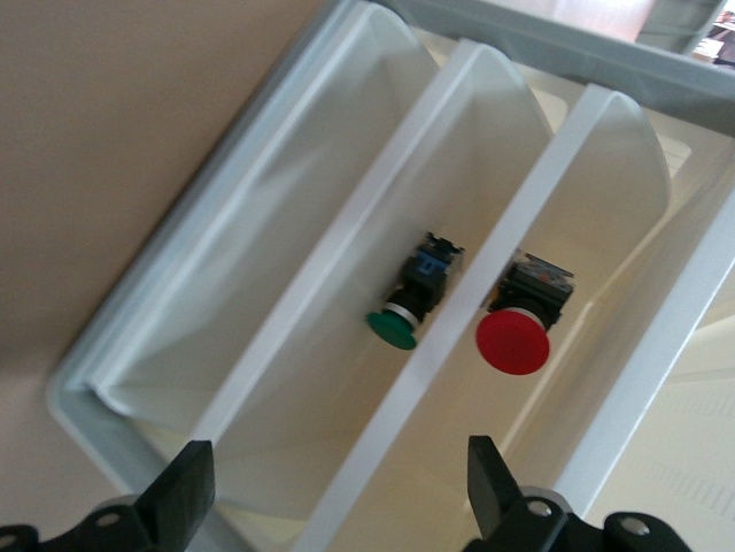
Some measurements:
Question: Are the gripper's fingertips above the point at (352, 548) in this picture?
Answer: yes

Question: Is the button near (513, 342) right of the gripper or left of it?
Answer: right

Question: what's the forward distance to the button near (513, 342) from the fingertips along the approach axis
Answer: approximately 83 mm

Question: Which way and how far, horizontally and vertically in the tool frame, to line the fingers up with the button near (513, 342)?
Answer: right by 89 mm / up by 21 mm

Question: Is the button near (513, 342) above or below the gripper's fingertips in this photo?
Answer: above

